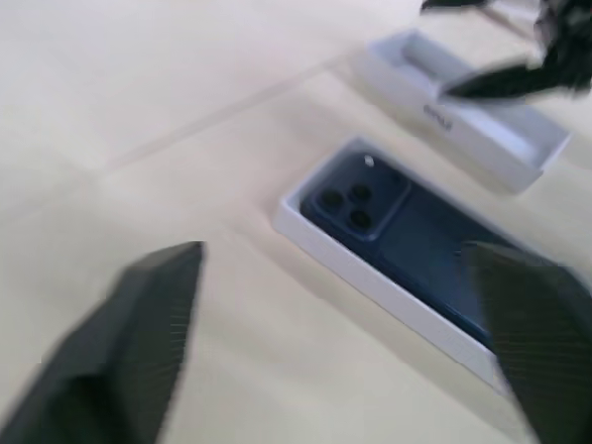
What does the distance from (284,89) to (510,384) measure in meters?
0.296

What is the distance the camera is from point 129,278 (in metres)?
0.073

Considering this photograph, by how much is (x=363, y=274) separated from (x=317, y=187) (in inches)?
2.43

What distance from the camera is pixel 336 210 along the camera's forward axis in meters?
0.229

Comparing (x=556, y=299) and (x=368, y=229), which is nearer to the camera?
(x=556, y=299)

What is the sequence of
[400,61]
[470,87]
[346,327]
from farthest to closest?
[400,61]
[470,87]
[346,327]

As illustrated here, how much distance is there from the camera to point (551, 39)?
230 millimetres

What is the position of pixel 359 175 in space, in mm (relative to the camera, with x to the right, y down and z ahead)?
(41, -30, 254)

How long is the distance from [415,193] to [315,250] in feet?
0.267

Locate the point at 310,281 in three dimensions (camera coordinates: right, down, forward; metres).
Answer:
(0.008, 0.032, 0.218)

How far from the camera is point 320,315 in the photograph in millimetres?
205

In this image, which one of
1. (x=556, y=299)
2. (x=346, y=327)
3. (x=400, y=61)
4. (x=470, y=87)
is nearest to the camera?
(x=556, y=299)

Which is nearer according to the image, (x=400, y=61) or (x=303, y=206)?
(x=303, y=206)

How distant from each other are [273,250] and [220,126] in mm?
108

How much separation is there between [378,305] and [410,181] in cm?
9.2

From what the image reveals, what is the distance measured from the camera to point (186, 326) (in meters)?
0.089

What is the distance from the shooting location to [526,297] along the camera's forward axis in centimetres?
7.6

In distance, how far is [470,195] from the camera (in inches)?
12.14

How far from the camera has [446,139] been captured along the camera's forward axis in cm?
34.4

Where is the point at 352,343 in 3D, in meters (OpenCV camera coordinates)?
(0.028, 0.062, 0.200)

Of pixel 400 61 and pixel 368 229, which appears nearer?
pixel 368 229

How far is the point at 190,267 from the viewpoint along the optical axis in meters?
0.094

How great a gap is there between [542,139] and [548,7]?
159mm
